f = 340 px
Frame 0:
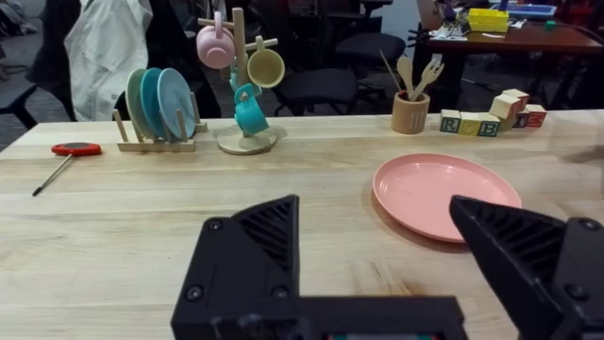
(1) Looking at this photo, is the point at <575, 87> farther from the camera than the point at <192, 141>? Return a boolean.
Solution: True
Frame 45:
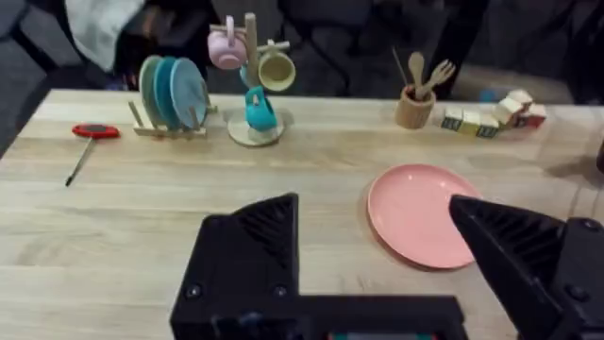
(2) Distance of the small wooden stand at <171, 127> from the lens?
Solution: ~0.59 metres
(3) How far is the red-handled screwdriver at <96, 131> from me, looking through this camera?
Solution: ~0.60 metres
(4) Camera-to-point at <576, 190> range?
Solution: ~0.55 metres
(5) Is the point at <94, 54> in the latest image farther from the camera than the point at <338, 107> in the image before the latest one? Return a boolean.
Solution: False
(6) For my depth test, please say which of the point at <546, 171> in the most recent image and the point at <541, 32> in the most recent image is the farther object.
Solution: The point at <541, 32> in the most recent image
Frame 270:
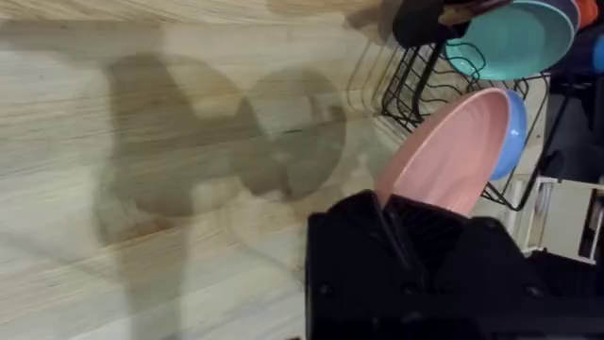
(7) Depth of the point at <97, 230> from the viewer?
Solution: ~0.37 metres
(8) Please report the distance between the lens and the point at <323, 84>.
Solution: ~0.49 metres
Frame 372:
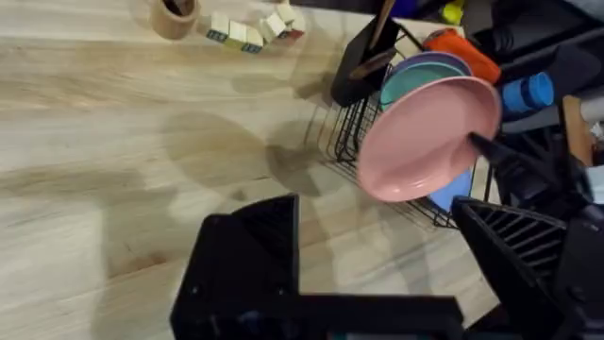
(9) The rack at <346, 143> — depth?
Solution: ~0.69 metres
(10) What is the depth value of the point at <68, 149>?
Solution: ~0.44 metres
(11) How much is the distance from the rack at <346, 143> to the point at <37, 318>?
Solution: ~0.55 metres
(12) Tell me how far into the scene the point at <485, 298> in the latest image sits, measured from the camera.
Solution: ~0.87 metres
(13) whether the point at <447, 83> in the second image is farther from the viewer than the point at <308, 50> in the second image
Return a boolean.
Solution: False
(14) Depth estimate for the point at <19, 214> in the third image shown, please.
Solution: ~0.33 metres
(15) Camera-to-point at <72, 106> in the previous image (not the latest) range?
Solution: ~0.34 metres
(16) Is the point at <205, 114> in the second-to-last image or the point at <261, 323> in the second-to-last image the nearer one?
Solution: The point at <205, 114> in the second-to-last image
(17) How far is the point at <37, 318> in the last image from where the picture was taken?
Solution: ~0.40 metres
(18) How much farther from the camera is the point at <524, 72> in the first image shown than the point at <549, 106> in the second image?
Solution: 2.65 metres
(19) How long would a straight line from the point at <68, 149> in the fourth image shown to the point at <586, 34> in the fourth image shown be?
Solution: ~2.61 metres
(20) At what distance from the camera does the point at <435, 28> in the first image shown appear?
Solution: ~1.43 metres
